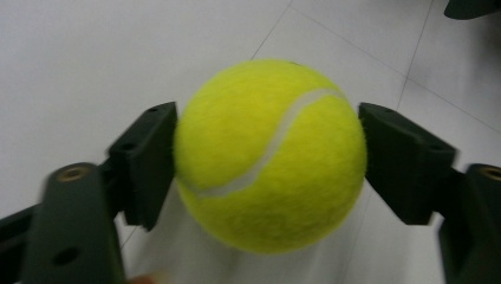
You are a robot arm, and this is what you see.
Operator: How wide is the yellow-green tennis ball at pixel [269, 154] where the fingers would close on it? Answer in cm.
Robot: 6.3 cm
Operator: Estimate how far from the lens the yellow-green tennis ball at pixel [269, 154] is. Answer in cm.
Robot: 7.2 cm
